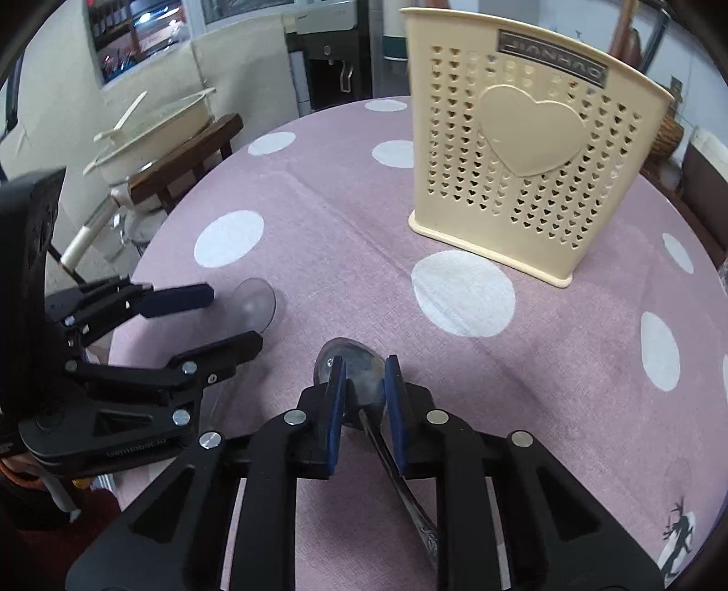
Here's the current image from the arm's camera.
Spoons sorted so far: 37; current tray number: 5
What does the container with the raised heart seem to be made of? Molded plastic
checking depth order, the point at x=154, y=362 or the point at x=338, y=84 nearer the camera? the point at x=154, y=362
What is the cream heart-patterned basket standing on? The polka-dot tablecloth
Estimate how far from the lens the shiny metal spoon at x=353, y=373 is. 11.8 cm
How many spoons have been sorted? 37 spoons have been sorted so far.
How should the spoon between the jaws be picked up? Close the jaws gently around it and lift slowly so it doesn't slip.
